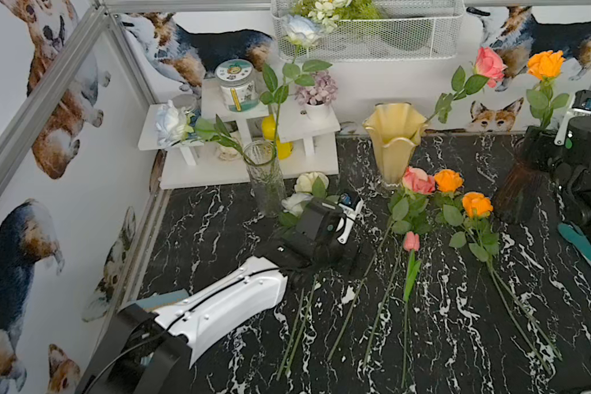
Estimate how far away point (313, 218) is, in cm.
66.4
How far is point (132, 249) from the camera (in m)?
1.074
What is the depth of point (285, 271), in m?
0.599
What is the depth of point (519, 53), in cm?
108.8
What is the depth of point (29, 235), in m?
0.727
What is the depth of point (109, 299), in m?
0.972
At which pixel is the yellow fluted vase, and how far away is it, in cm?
(395, 131), 103.2 cm
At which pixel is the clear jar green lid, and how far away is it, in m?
(239, 91), 0.931 m
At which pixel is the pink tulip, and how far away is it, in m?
(412, 241), 0.988 m
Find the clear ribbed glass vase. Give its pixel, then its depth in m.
(266, 176), 0.969 m
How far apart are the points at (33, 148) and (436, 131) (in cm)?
97.0
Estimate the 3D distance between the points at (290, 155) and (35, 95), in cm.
57.5
